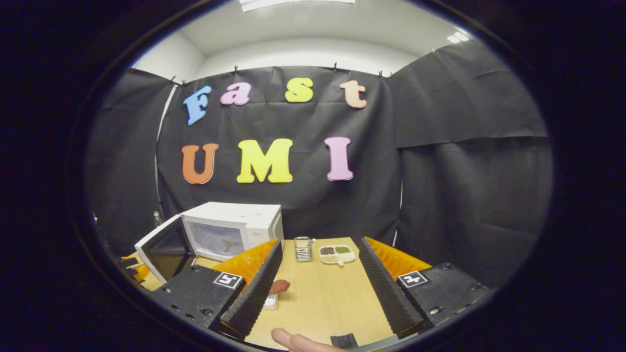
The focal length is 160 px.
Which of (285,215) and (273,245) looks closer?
(273,245)

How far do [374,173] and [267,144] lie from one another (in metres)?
0.70

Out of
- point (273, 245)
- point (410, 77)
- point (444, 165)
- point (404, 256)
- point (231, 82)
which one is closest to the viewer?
point (404, 256)

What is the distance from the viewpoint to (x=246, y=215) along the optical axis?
1.899ft

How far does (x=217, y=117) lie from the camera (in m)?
0.81

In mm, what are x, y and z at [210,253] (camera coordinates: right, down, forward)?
(-485, 388, 525)

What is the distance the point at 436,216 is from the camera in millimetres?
617

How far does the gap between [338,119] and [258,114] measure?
0.51m

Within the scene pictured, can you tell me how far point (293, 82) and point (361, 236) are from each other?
4.201 ft

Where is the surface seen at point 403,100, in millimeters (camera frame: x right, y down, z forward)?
(586, -591, 790)

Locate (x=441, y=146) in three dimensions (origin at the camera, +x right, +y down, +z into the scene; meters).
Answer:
(0.637, -0.185, 0.578)

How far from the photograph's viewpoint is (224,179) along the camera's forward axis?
0.86 m

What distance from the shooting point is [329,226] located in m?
0.94

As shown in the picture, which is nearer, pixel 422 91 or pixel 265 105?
pixel 422 91

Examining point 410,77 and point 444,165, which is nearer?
point 444,165

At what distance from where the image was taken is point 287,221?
36.13 inches

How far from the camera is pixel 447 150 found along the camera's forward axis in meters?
0.55

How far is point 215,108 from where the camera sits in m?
0.80

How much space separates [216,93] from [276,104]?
0.49 meters

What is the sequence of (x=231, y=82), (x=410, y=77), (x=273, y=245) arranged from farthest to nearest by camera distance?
(x=231, y=82), (x=410, y=77), (x=273, y=245)

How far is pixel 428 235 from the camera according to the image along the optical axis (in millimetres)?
649

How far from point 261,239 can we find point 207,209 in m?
0.38

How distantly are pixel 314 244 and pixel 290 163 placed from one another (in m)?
0.55
